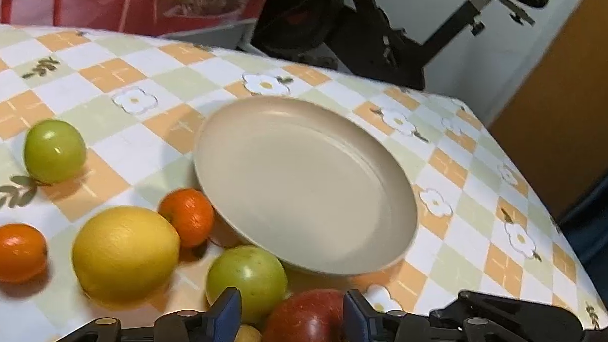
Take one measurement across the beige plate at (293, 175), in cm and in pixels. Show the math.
True span ≈ 19.1 cm
Edges: (203, 125), (410, 244)
Span in pixels = sqrt((410 - 203)^2 + (244 - 125)^2) = 239 px
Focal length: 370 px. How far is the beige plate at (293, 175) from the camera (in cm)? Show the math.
Distance = focal length * true span / span in pixels = 370 * 19.1 / 239 = 29.6 cm
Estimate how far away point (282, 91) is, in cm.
41.6
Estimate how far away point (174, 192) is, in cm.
22.7
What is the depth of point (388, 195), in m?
0.339
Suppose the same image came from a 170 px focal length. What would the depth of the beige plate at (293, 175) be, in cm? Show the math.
Distance = focal length * true span / span in pixels = 170 * 19.1 / 239 = 13.6 cm
